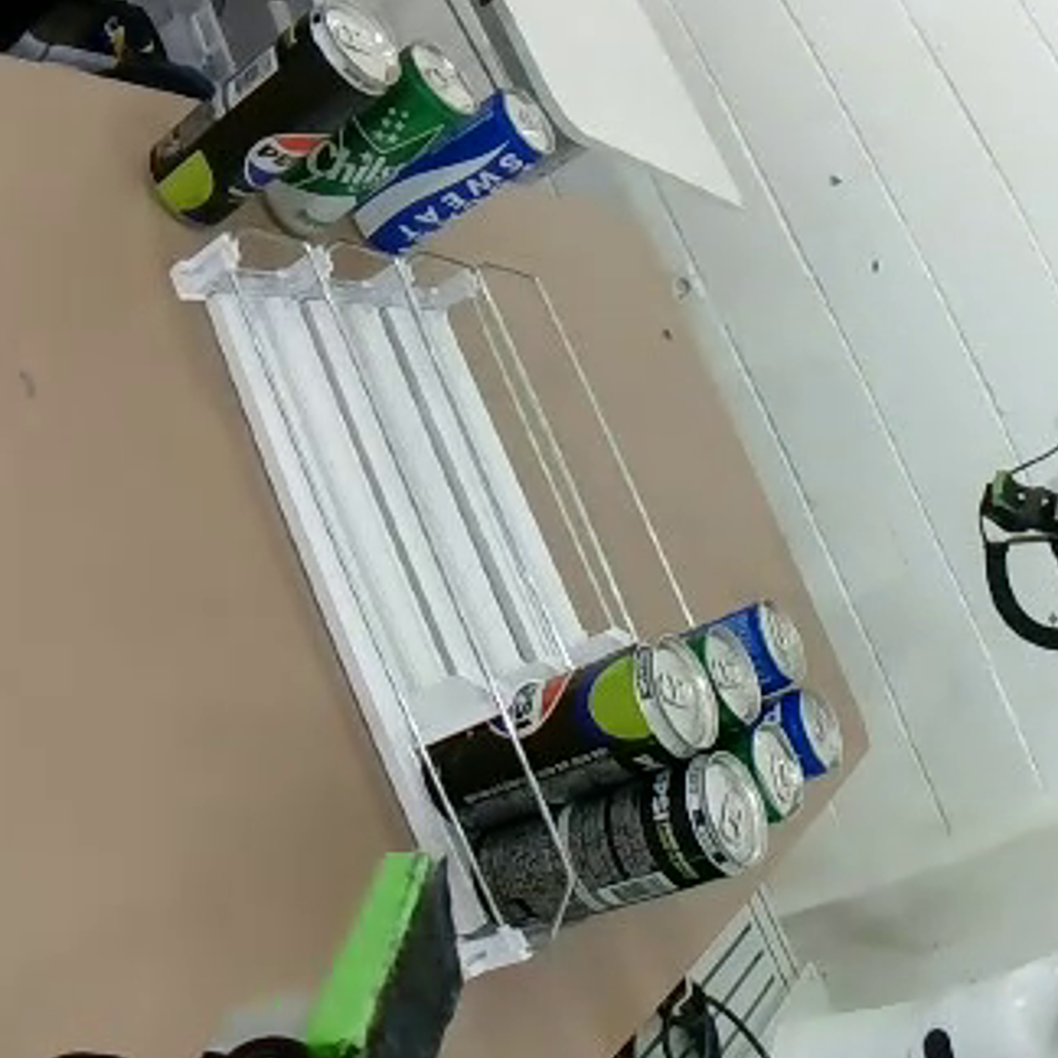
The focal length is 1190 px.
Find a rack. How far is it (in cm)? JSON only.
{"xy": [351, 354], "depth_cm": 65.7}
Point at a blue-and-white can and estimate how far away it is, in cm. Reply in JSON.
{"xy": [808, 723], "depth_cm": 63.9}
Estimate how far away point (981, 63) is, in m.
1.841
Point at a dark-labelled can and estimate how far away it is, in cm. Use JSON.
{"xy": [684, 827], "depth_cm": 48.7}
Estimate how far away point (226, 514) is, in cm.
53.1
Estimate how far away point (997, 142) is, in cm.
184.3
